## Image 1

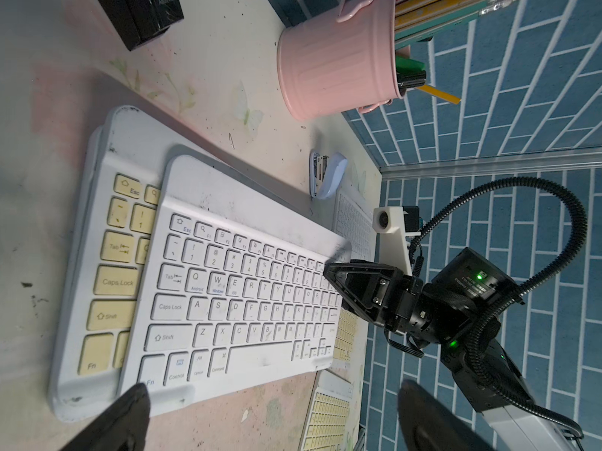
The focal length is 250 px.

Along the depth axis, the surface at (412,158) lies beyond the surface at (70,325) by 605 mm.
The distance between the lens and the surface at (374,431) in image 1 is 735 mm.
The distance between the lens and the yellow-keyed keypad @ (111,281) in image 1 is 117 mm.
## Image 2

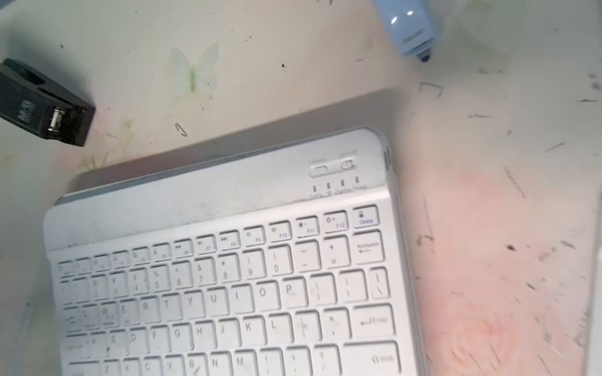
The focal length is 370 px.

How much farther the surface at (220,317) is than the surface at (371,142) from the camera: 46 mm.
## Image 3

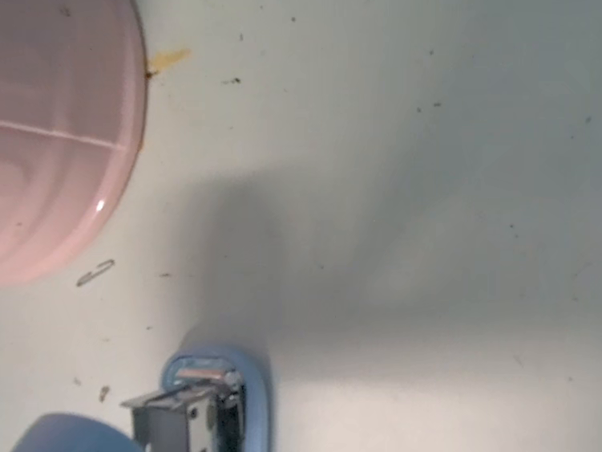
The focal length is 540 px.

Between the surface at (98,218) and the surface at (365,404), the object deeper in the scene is the surface at (98,218).
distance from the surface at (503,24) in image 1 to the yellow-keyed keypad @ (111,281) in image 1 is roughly 457 mm
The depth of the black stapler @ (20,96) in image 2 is 310 mm.
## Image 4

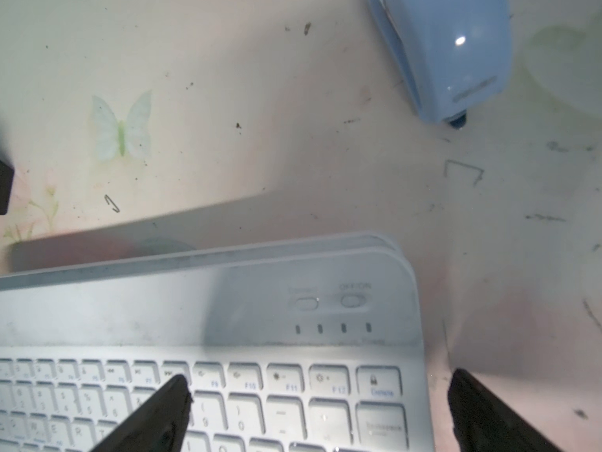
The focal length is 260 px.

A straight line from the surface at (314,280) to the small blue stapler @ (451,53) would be 72 mm long.
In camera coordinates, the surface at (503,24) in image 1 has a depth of 331 mm.
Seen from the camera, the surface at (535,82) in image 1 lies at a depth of 425 mm.
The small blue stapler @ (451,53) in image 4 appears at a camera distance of 66 mm.
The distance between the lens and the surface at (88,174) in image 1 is 120 mm.
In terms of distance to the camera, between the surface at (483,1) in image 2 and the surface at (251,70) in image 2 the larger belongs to the surface at (251,70) in image 2.
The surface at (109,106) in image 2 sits 320 mm from the camera.
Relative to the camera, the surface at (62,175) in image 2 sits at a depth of 344 mm.
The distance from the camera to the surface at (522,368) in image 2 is 166 mm.
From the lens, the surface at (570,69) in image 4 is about 82 mm away.
